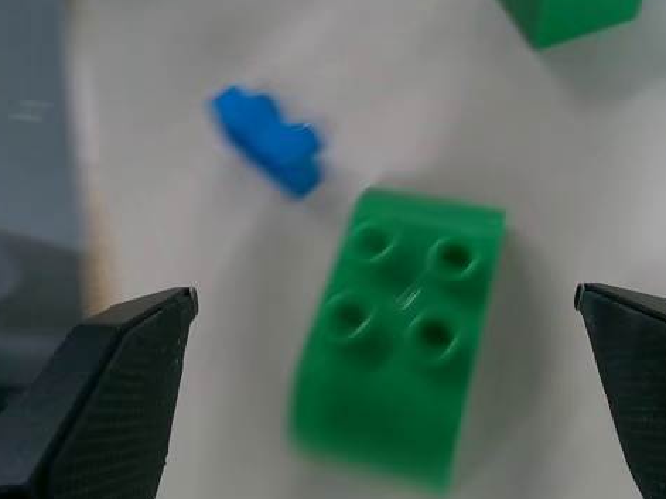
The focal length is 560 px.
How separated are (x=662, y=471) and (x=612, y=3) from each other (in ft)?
0.430

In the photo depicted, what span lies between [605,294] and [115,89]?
153 millimetres

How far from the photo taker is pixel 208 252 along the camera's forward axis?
143 mm

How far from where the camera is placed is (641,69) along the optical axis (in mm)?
146

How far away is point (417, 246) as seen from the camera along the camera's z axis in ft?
0.373

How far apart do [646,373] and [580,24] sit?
0.376ft

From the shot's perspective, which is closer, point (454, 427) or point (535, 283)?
point (454, 427)

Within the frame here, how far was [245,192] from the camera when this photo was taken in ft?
0.492

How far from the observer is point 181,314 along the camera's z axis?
95mm

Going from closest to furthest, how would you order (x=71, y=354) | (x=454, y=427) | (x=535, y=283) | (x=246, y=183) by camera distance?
1. (x=71, y=354)
2. (x=454, y=427)
3. (x=535, y=283)
4. (x=246, y=183)

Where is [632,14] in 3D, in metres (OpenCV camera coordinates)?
(0.086, -0.067, 0.156)

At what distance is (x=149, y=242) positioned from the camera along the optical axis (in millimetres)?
146

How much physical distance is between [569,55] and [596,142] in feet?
0.103

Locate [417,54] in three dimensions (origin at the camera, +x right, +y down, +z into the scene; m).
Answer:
(0.025, -0.057, 0.164)

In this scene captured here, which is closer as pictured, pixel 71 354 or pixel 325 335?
pixel 71 354

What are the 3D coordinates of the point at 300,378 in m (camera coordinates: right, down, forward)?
(-0.006, 0.024, 0.106)

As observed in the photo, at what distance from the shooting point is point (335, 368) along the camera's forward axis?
0.104 meters

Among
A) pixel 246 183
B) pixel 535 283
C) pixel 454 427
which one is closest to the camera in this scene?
pixel 454 427

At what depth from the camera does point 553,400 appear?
0.355 ft

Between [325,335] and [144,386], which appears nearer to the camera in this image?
[144,386]

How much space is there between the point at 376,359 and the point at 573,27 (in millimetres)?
114

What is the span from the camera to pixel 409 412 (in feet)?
0.324

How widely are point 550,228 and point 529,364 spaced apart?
3.4cm
